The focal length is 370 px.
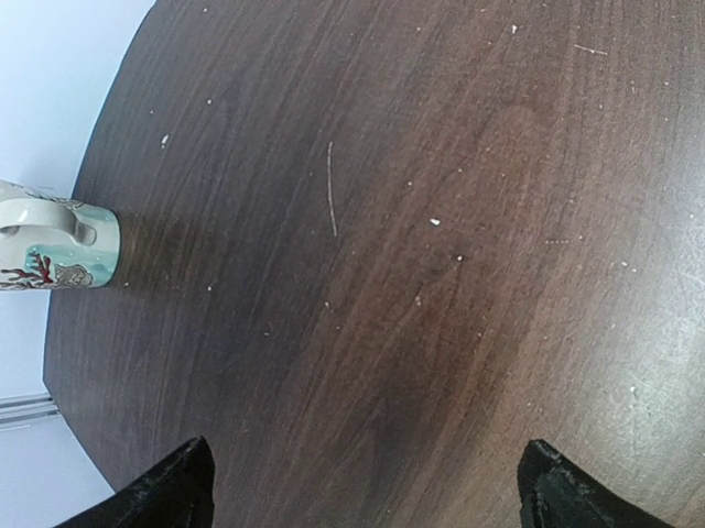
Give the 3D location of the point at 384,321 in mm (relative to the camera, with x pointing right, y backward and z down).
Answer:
(11, -185, 23)

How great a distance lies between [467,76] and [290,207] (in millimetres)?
124

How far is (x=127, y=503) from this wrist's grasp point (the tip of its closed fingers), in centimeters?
6.2

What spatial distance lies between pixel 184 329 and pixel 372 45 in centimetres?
22.8

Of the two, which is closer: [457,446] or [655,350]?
[655,350]

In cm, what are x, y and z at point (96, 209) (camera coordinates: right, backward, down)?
(-24.0, -27.3, -5.9)

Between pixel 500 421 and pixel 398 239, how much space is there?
10.3cm

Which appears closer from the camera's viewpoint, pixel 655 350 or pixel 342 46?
pixel 655 350

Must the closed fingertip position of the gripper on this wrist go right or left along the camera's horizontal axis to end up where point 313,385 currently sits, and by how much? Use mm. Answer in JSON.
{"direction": "left", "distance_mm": 28}

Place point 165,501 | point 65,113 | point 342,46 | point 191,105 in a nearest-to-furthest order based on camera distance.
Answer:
point 165,501, point 342,46, point 191,105, point 65,113

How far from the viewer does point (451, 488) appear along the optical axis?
0.542 feet

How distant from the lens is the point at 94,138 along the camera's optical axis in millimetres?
332

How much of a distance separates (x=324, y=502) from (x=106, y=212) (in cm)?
30.0

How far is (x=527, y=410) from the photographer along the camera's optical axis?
15.4 cm

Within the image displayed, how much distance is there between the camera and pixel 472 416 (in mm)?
165

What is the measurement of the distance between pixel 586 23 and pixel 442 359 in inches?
7.88

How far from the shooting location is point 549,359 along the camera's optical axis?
15.2cm

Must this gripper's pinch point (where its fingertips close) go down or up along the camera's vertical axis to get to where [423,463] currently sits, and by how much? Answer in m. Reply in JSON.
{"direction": "down", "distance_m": 0.044}

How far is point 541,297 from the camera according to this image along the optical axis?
0.510 feet

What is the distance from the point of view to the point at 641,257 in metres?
0.14

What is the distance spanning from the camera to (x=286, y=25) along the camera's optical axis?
225 millimetres

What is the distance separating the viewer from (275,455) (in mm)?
207

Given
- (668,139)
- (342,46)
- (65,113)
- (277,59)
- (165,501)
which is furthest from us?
(65,113)

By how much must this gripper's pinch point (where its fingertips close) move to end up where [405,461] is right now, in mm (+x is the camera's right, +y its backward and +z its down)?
(22, -83, 44)

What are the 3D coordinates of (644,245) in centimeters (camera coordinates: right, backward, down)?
(13.0, -13.6, -1.3)

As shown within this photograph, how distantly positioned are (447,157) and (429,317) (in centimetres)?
8.0
